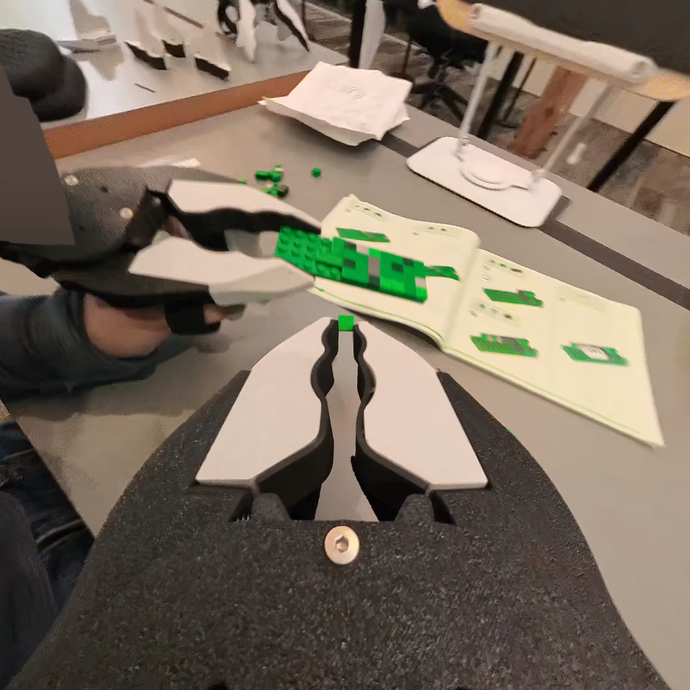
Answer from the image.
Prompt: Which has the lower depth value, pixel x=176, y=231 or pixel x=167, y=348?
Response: Pixel x=176, y=231 is closest.

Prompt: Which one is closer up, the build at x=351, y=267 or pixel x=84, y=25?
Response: The closer one is the build at x=351, y=267.

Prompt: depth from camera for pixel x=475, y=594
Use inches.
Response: 1.7 in, roughly.

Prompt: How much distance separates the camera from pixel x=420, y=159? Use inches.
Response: Roughly 18.7 in.

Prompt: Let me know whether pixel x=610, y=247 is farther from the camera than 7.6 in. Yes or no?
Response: yes

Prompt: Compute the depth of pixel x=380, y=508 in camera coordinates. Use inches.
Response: Roughly 8.1 in.

